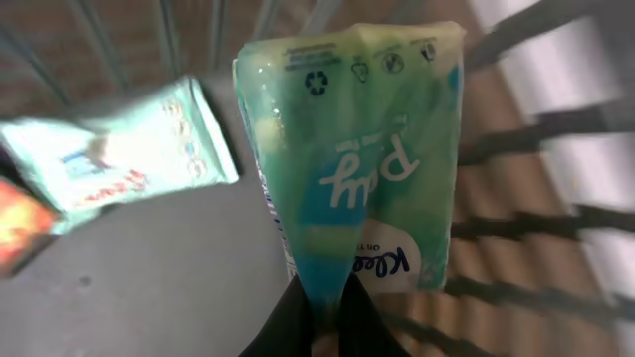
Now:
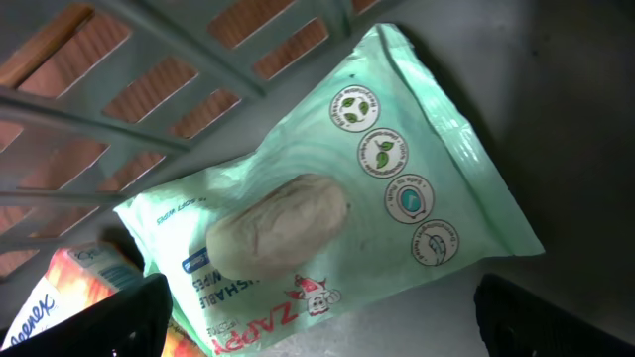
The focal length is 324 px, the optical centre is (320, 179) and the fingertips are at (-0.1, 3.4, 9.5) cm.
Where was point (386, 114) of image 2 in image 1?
[186, 113]
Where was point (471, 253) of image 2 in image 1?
[211, 176]
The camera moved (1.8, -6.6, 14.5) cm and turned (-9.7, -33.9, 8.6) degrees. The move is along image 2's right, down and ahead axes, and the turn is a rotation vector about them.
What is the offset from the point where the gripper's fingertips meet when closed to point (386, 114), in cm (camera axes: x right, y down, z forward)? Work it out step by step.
Same point in image 1: (186, 113)
Lens distortion: small
With the camera's turn undone = (186, 113) rotated by (9.7, 33.9, -8.6) degrees = (371, 65)
Shift in y = 65 - 114 = -49 px
Pixels from centre = 65 - 179 = -114 px
Depth = (focal length * move down - pixels from centre * move ahead) / shift = (324 * (-6.6) - (-114) * 14.5) / (-49) = (-2138.4 - (-1653)) / (-49) = -485.4 / (-49) = 9.9 cm
Right of the camera = (x - centre x) * depth / focal length = (386 - 320) * 9.9 / 324 = 2.0 cm
Down from the camera = (y - centre y) * depth / focal length = (114 - 179) * 9.9 / 324 = -2.0 cm
From the fingertips = (right, down, depth) - fingertips = (2.0, -2.0, 9.9) - (-0.1, 3.4, 9.5) = (2.1, -5.4, 0.4) cm
Between the fingers? no
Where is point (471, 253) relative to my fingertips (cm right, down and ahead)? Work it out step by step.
Same point in image 1: (211, 176)
Lens distortion: small
With the camera's turn undone = (211, 176) rotated by (9.7, 33.9, -8.6) degrees = (405, 121)
Shift in y = 121 - 253 = -132 px
Pixels from centre = 121 - 179 = -58 px
Depth = (focal length * move down - pixels from centre * move ahead) / shift = (324 * (-6.6) - (-58) * 14.5) / (-132) = (-2138.4 - (-841)) / (-132) = -1297.4 / (-132) = 9.8 cm
Right of the camera = (x - centre x) * depth / focal length = (471 - 320) * 9.8 / 324 = 4.6 cm
Down from the camera = (y - centre y) * depth / focal length = (253 - 179) * 9.8 / 324 = 2.2 cm
From the fingertips = (right, down, depth) - fingertips = (4.6, 2.2, 9.8) - (-0.1, 3.4, 9.5) = (4.7, -1.2, 0.3) cm
Between the fingers? maybe
